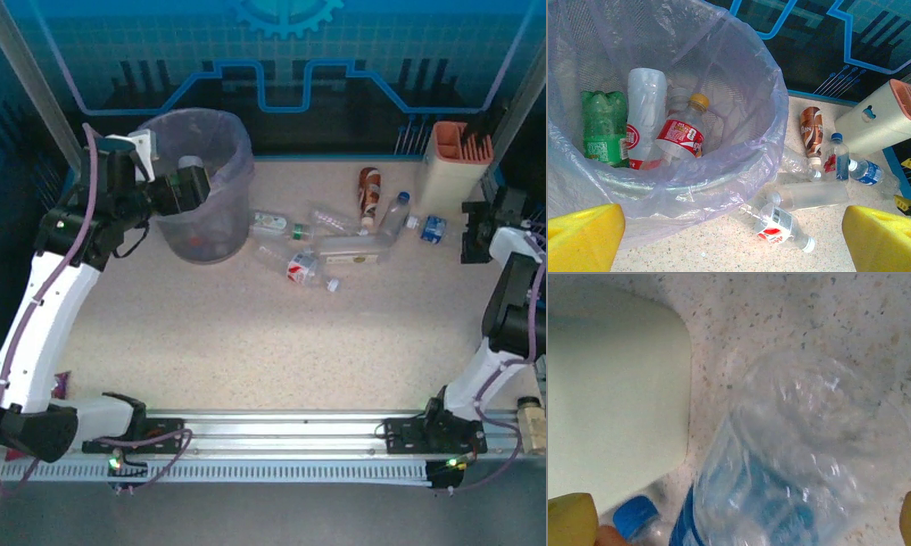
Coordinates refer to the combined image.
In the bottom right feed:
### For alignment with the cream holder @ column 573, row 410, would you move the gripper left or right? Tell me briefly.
To grasp the cream holder @ column 573, row 410, the jaws have to slide left.

